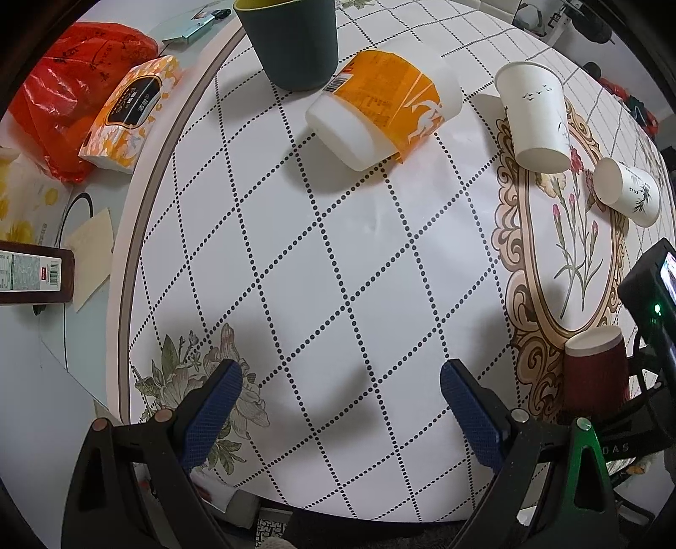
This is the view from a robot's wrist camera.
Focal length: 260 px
distance from camera to point <404, 207> (centimeters)? A rough figure will do.
18 centimetres
From where this photo was taken, how far away is point <453, 477> (centimeters)? A rough figure will do.
17 centimetres
Can you estimate how far point <213, 293> is from point <453, 477> (centimeters)? A rough figure will do.
27 centimetres
Find the distance between point <439, 260> and the camera. In centimeters, please. A rough figure will do.
18 centimetres
What is the depth value of point <256, 250> (centimeters)? A rough figure will do.
19 centimetres
the depth at point <226, 78> (centimeters)? A rough figure will do.
20 centimetres
